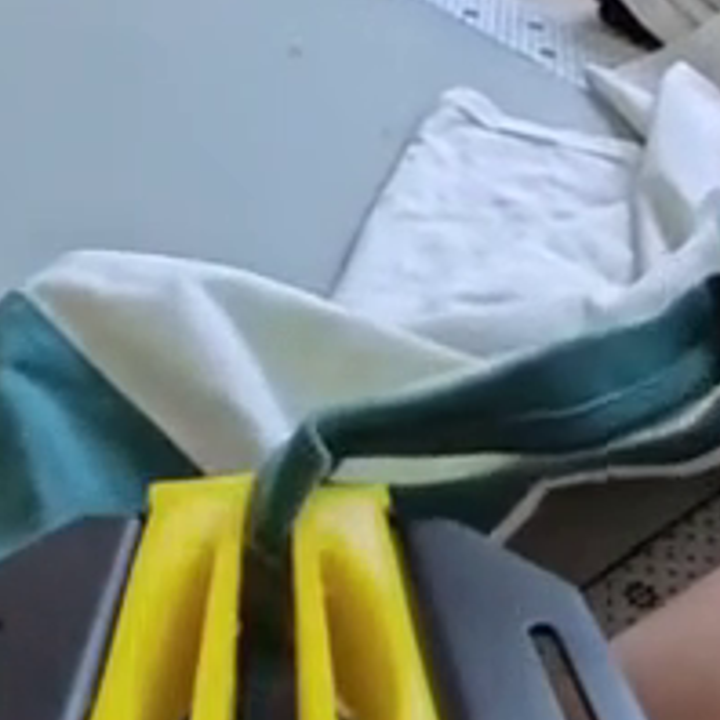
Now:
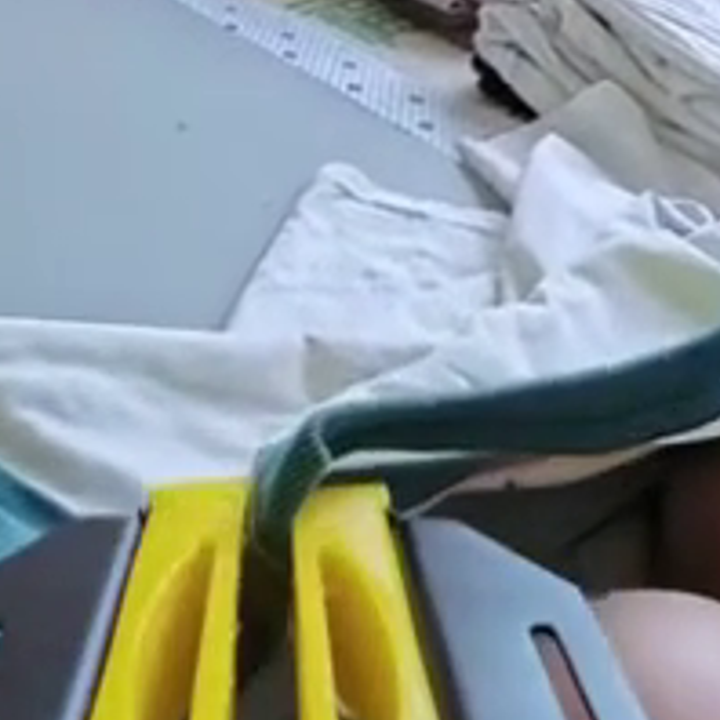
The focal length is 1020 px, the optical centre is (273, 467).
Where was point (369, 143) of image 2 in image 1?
[491, 70]
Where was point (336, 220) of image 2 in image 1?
[461, 147]
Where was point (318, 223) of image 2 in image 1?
[442, 151]
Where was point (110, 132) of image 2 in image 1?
[220, 59]
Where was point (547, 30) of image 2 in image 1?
out of view
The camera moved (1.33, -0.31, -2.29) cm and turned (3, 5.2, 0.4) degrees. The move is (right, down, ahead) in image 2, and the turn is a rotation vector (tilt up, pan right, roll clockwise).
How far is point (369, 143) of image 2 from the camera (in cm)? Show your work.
In image 1: (491, 70)
Lens distortion: too large to triangulate
Depth by eye ≈ 57.1 cm
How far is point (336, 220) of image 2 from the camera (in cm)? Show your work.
In image 1: (461, 147)
Lens distortion: too large to triangulate
Depth by eye ≈ 49.0 cm
